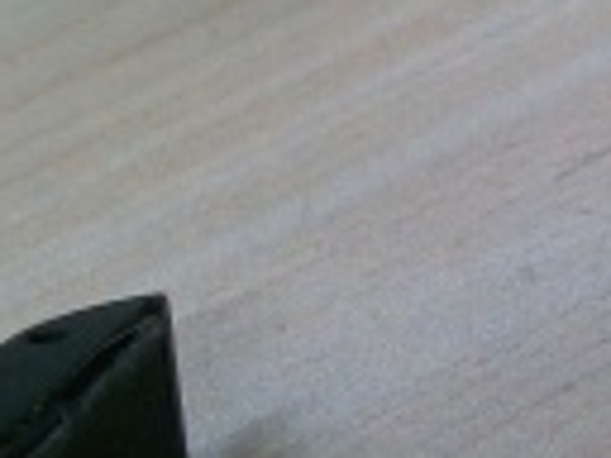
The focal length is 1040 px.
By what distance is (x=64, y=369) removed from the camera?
0.265ft

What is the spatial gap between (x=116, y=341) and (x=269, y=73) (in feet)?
0.17

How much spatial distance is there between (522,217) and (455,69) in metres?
0.02

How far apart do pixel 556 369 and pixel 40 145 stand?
0.07 meters

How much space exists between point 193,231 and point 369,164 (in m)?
0.02

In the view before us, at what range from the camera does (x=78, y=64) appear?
13.5 cm

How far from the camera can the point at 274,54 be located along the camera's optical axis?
130 mm

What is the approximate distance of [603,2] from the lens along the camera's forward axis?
123mm

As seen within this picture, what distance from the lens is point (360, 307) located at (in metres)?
0.11

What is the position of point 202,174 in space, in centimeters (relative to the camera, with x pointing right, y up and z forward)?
(-1.1, 0.6, 12.3)

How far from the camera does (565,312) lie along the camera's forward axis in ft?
0.34

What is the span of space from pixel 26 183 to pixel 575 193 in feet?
0.20

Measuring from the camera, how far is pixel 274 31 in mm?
131

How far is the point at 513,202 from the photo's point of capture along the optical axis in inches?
4.42

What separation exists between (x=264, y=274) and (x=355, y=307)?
1.1 centimetres

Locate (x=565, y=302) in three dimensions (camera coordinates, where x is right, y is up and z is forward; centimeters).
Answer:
(2.7, -0.8, 10.5)

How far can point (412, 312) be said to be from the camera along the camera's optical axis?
10.9cm

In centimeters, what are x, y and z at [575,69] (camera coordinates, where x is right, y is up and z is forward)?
(3.1, 1.9, 11.9)
